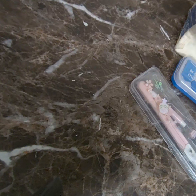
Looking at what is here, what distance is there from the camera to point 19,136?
0.480ft

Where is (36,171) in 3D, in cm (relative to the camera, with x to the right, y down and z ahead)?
(-5.1, 6.1, 13.9)

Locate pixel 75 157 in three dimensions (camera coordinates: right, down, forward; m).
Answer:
(-0.019, 0.054, 0.145)

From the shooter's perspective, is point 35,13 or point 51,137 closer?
point 51,137

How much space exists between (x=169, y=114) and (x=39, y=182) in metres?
0.140

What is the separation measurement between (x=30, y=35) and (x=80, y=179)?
0.149 metres

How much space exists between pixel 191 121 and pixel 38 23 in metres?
0.205

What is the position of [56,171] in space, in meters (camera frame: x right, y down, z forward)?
(-0.036, 0.063, 0.140)

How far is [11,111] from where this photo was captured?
15.2 cm

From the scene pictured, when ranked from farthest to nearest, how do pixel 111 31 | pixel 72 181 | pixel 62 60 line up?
pixel 111 31
pixel 62 60
pixel 72 181

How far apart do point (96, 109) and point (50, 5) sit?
12.8 cm

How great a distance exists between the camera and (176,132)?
142mm

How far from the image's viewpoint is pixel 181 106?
0.154 metres

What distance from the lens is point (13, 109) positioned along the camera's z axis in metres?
0.152

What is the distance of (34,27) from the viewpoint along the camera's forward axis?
179 mm

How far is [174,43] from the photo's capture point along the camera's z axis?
203mm

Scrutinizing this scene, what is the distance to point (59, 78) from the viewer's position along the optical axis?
16.6cm

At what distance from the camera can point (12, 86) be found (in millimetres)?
158

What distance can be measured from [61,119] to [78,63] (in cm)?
6.1

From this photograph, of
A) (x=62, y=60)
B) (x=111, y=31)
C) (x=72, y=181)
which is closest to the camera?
(x=72, y=181)

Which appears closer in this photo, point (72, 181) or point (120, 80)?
point (72, 181)

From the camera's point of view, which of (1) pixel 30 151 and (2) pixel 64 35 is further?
(2) pixel 64 35

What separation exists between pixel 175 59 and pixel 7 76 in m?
0.204
